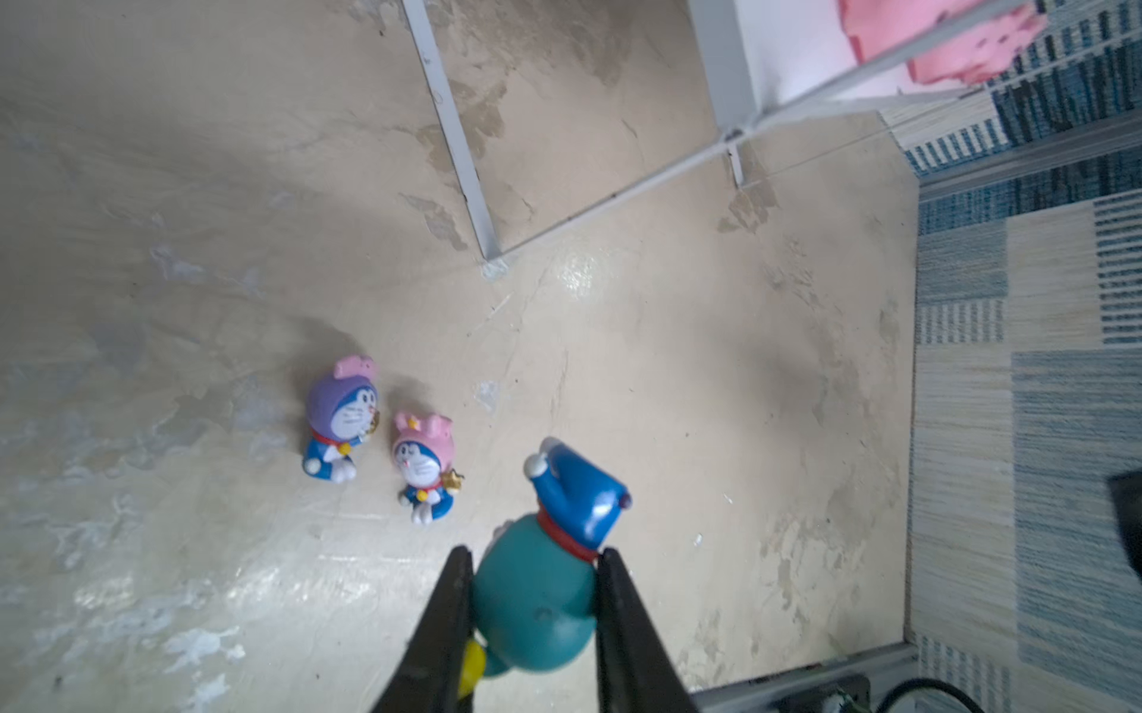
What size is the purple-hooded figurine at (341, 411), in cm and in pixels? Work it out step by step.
Actual span ≈ 5.1 cm
Opposite edges: (336, 482), (345, 357)
Span in pixels = √((345 - 336)² + (482 - 357)²) = 125 px
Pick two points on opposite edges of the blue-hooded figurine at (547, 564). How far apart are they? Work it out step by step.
Actual span ≈ 2.3 cm
Opposite edges: (489, 548), (594, 578)
Span in pixels = √((594 - 489)² + (578 - 548)²) = 109 px
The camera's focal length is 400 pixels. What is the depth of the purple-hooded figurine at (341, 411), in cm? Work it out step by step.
Distance = focal length · actual span / span in pixels = 400 · 5.1 / 125 = 16.3 cm
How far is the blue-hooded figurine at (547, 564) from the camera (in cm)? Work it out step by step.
Distance = focal length · actual span / span in pixels = 400 · 2.3 / 109 = 8.4 cm
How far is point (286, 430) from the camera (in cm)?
18.0
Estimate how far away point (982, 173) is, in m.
0.682
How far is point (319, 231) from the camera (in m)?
0.191
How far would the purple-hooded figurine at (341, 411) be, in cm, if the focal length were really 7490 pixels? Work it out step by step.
Distance = focal length · actual span / span in pixels = 7490 · 5.1 / 125 = 305.6 cm
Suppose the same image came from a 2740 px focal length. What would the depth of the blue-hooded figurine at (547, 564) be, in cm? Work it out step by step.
Distance = focal length · actual span / span in pixels = 2740 · 2.3 / 109 = 57.8 cm
